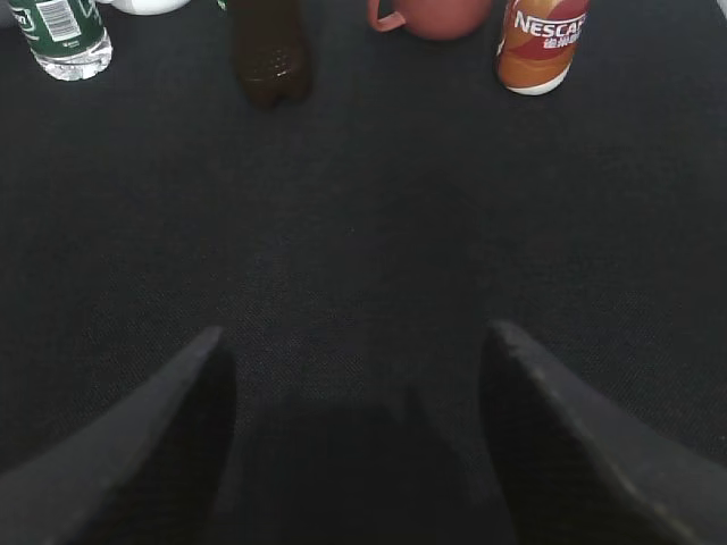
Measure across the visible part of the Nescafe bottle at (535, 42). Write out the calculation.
Actual size ≈ 5.1 cm
Edge pixels: (501, 36), (575, 51)
Size in pixels = √((575 − 501)² + (51 − 36)²) = 76 px
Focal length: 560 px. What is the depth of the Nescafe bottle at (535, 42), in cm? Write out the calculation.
Distance from the camera = focal length × actual size / size in pixels = 560 × 5.1 / 76 = 37.6 cm
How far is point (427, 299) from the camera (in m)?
0.303
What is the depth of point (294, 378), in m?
0.280
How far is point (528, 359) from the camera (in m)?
0.098
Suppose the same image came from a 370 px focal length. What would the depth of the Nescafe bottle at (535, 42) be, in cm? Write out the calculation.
Distance from the camera = focal length × actual size / size in pixels = 370 × 5.1 / 76 = 24.8 cm
